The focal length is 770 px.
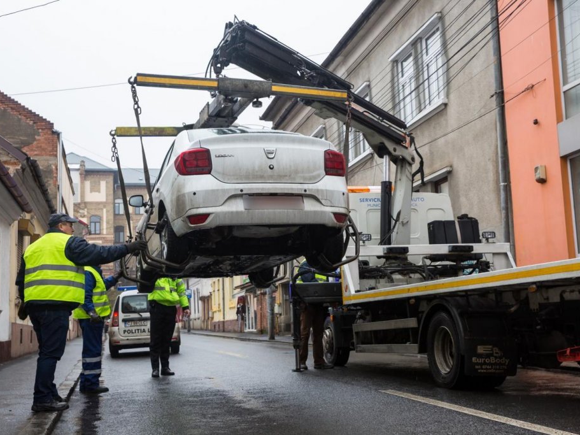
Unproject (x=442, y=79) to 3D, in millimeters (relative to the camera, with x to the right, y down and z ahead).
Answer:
(3579, -3236, 18238)

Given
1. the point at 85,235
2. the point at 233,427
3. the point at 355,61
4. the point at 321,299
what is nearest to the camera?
the point at 233,427

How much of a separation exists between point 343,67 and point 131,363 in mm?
13149

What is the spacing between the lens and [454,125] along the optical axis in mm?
17521

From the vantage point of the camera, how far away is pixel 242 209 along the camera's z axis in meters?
6.55

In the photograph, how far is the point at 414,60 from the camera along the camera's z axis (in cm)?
1980

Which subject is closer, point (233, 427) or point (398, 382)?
point (233, 427)

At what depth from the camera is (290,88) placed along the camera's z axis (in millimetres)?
7891

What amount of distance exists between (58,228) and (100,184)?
73.1m

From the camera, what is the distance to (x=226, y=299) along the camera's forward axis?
53.7 m

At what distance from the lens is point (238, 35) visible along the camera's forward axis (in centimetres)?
1119

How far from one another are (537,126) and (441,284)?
730 cm

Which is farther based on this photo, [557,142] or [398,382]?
[557,142]

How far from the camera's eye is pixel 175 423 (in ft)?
21.9

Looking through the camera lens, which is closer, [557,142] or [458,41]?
[557,142]

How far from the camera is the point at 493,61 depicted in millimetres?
15816

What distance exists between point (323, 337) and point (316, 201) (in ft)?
19.7

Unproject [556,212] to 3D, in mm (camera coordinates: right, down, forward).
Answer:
(4717, -90, 13737)

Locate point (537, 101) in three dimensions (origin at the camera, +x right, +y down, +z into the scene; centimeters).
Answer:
(455, -214, 1431)

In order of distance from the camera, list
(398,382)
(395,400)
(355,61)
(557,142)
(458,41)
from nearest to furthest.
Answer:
(395,400)
(398,382)
(557,142)
(458,41)
(355,61)

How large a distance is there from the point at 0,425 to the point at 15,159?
18.6 meters

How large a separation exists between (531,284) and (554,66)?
26.7ft

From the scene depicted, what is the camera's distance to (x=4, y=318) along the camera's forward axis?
16.9m
